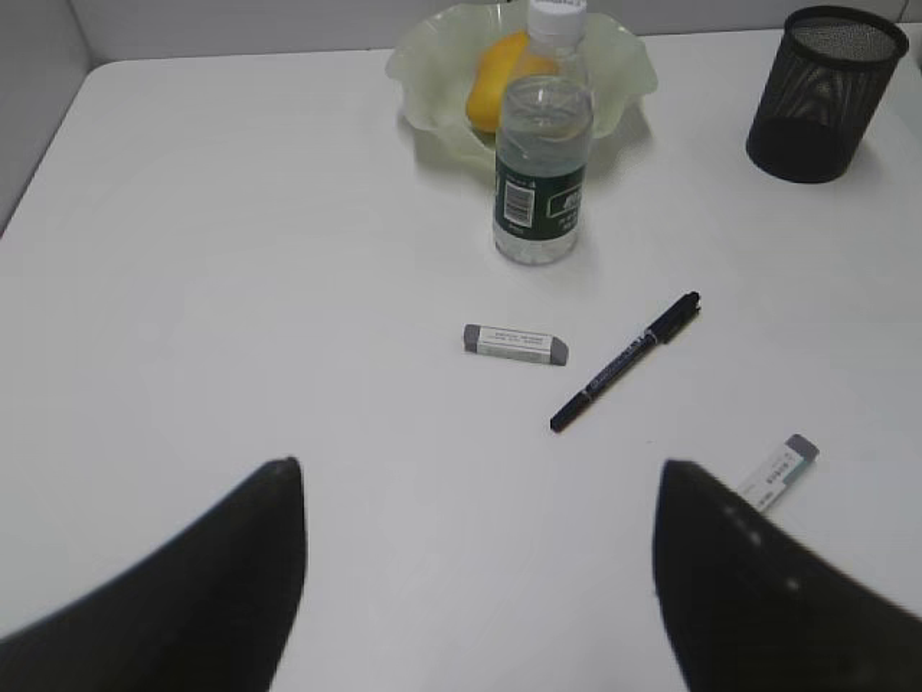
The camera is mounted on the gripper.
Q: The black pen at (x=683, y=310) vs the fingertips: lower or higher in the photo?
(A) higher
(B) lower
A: (A) higher
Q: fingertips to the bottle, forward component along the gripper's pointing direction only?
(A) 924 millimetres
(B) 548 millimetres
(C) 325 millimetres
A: (C) 325 millimetres
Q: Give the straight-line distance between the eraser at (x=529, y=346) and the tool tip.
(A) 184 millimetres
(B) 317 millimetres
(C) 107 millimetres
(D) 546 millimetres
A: (B) 317 millimetres
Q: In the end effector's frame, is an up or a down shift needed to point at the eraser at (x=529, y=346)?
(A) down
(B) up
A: (A) down
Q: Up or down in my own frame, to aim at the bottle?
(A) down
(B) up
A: (B) up
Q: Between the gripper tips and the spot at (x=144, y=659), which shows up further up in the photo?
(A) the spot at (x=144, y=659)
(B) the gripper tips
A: (B) the gripper tips
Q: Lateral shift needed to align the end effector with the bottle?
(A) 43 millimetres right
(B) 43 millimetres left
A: (A) 43 millimetres right
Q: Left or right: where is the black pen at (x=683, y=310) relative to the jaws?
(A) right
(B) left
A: (A) right
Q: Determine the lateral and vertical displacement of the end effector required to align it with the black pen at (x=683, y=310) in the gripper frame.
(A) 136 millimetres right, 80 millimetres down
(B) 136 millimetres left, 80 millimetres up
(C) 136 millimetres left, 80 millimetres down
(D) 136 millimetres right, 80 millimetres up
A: (A) 136 millimetres right, 80 millimetres down
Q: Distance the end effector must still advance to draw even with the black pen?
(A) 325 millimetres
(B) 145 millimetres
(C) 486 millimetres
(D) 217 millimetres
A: (A) 325 millimetres
